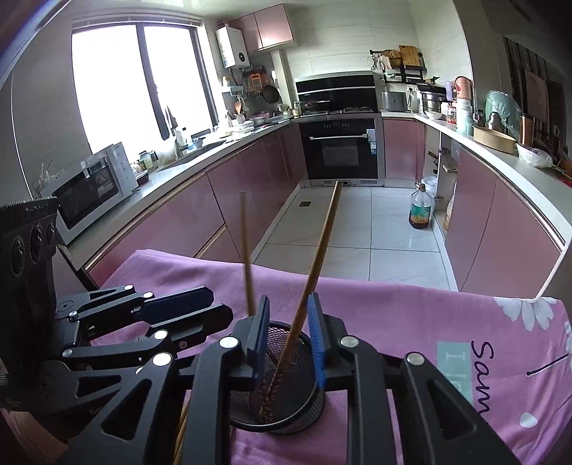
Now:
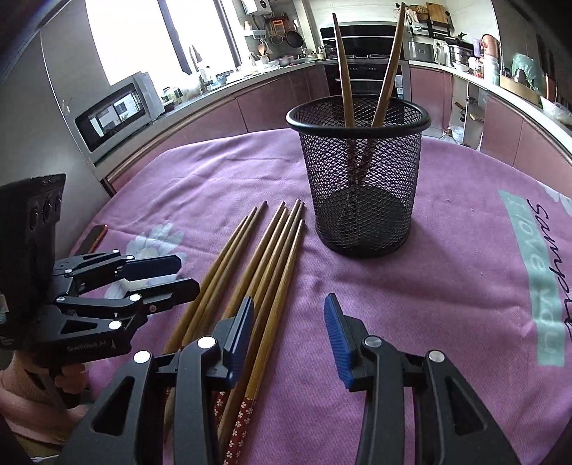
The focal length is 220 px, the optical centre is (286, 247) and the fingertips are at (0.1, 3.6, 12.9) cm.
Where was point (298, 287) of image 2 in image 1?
[234, 447]
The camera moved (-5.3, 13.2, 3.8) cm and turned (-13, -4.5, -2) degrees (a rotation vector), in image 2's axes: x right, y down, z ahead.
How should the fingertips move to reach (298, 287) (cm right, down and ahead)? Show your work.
Same point in image 1: (234, 447)
Lens distortion: too large to triangulate
Depth ~ 14.8 cm
Right of the camera = (x - centre x) * depth / focal length = (298 - 286) * 14.8 / 220 = 0.8 cm
Down from the camera = (y - centre y) * depth / focal length = (287 - 247) * 14.8 / 220 = 2.7 cm
From the fingertips = (right, down, depth) - fingertips = (0.8, 2.7, 14.8) - (0.1, 3.6, 12.9) = (0.7, -0.9, 1.9) cm
Is that point where the fingertips would close? no
